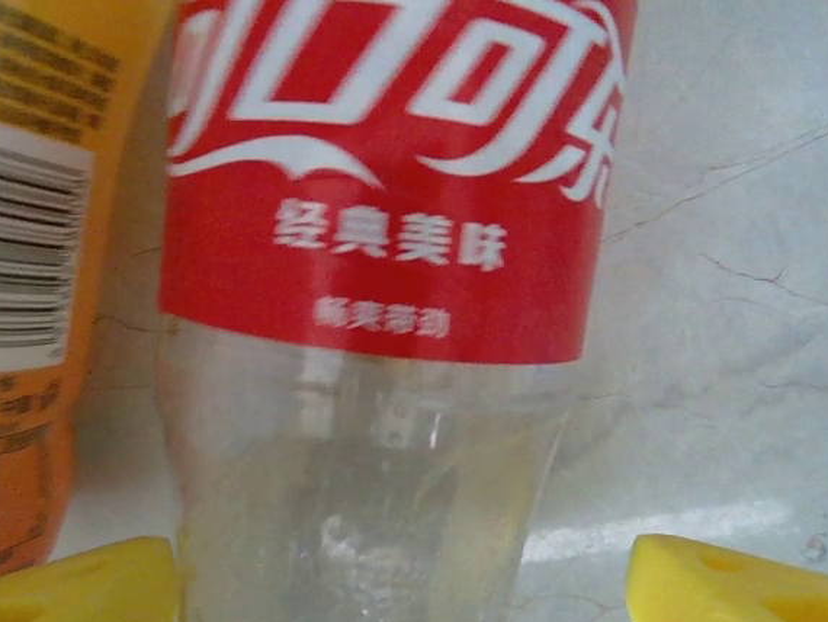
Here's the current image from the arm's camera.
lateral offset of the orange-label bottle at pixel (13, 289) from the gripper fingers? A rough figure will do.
5 centimetres left.

